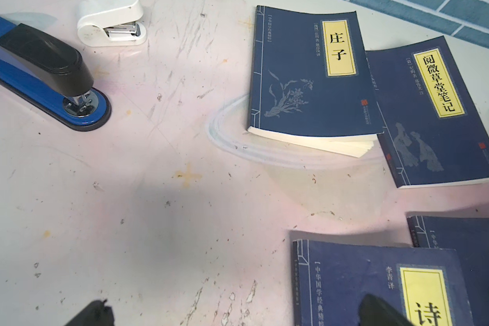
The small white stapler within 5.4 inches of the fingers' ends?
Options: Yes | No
No
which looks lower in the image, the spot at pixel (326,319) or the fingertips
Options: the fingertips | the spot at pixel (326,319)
the spot at pixel (326,319)
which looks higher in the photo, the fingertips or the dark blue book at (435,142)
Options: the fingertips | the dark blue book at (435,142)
the dark blue book at (435,142)
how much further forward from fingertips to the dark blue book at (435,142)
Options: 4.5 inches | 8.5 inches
8.5 inches
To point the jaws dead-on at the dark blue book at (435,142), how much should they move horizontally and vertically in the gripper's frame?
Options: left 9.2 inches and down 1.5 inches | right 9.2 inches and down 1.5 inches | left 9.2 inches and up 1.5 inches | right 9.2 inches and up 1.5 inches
right 9.2 inches and down 1.5 inches
